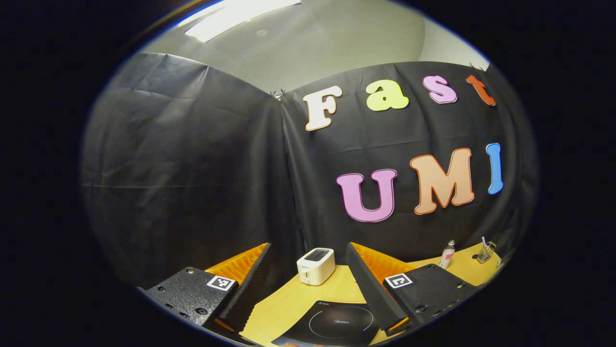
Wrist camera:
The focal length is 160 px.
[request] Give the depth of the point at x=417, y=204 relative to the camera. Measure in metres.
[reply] ~0.587 m
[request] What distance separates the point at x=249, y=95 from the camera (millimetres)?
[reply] ~849 mm
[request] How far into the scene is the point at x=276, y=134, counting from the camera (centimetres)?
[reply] ~100.4 cm
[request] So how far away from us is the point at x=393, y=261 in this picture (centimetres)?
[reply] ~9.5 cm
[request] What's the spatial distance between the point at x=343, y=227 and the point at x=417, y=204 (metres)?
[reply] ~0.419 m
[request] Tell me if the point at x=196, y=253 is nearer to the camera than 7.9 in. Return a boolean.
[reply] False
